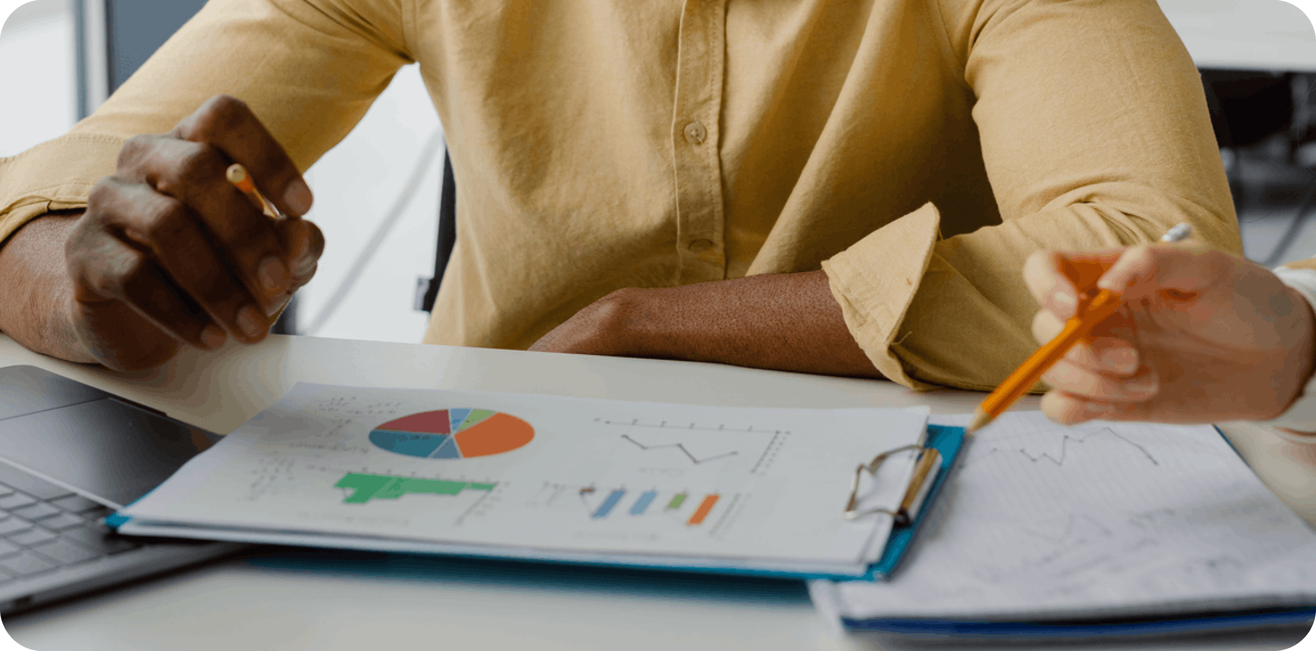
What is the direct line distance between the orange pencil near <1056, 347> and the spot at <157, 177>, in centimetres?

40.4 cm

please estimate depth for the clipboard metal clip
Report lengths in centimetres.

40.6 cm

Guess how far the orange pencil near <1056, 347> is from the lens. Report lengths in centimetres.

39.1 cm

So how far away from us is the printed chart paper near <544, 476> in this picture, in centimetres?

43.4 cm

